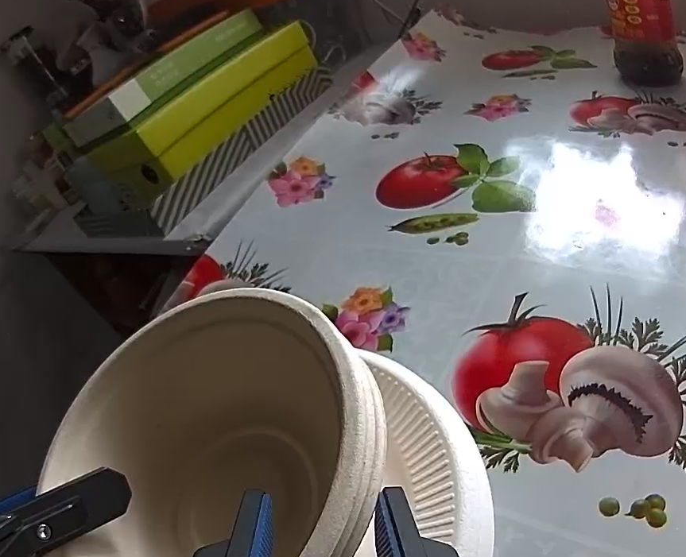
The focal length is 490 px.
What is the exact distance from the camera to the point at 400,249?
0.959 ft

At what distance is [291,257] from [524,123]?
209 mm

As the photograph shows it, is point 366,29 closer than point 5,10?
Yes

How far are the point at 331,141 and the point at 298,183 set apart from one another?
0.189 feet

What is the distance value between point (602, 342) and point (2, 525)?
0.763 feet

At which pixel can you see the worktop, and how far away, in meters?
(635,218), 0.235 meters

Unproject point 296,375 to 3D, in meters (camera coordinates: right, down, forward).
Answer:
(-0.016, 0.033, 0.166)

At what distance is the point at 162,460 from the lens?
0.175 metres

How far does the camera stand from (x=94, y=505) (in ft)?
0.442

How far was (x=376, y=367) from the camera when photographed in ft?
0.628

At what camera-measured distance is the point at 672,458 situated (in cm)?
14.0

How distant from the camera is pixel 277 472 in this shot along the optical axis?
0.548 feet

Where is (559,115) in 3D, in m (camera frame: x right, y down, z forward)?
(0.168, -0.135, 0.346)

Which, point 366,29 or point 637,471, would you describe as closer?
point 637,471

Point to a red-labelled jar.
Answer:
(639, 9)

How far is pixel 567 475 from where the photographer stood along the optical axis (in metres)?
0.154

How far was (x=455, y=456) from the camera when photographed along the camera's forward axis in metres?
0.154

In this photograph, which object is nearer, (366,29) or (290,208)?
(290,208)

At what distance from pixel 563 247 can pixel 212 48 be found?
47.7 centimetres
